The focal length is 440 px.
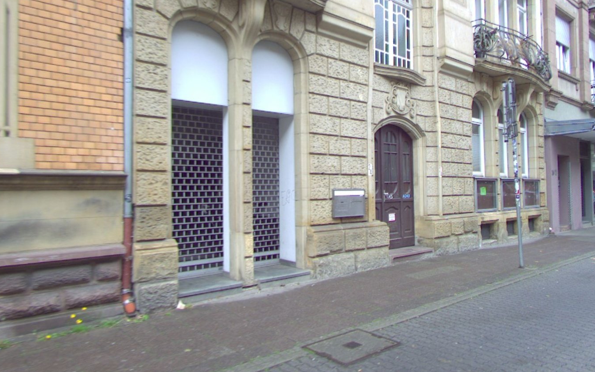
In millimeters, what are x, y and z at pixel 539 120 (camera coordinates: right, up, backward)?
(7196, 1880, -13365)

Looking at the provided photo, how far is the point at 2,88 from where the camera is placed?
4200mm

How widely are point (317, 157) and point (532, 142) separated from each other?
9.26 metres

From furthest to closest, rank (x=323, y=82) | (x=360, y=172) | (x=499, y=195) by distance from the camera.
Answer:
(x=499, y=195)
(x=360, y=172)
(x=323, y=82)

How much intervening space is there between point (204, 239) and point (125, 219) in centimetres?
304

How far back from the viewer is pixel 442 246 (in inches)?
367

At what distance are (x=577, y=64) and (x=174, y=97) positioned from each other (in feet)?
51.2

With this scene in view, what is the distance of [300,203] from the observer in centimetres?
700

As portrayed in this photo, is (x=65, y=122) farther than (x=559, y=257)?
No

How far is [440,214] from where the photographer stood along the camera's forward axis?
947 cm

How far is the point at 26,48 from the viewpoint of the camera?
4.31 metres

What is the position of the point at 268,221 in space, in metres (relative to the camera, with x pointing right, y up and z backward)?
(-0.55, -0.65, -8.32)

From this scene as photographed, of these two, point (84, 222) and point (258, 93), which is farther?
point (258, 93)

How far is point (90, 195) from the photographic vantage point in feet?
15.5

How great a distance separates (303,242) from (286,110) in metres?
2.02

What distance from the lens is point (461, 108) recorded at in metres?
10.2

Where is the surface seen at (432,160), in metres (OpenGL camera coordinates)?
(2.88, 0.53, -9.53)

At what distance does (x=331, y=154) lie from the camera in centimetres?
727

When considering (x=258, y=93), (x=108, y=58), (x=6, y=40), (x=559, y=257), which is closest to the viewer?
(x=6, y=40)

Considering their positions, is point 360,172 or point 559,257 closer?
point 360,172

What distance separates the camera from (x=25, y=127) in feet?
14.2

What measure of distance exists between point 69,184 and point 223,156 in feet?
7.59

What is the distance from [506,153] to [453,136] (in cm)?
351
